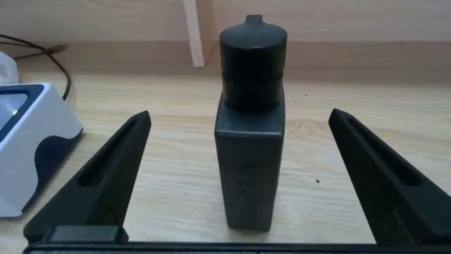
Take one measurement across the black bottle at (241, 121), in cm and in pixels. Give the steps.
Actual size ≈ 3.4 cm
Endpoints: (217, 120), (284, 124)
Size in the image = √((284 - 217)² + (124 - 120)²) = 67 px
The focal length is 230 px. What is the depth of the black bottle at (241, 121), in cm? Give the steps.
Distance from the camera = focal length · actual size / size in the image = 230 · 3.4 / 67 = 11.7 cm
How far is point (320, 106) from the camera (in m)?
0.28
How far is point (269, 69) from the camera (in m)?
0.10
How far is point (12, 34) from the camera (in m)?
0.54
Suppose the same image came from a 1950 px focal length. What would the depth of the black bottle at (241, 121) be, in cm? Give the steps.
Distance from the camera = focal length · actual size / size in the image = 1950 · 3.4 / 67 = 99.0 cm
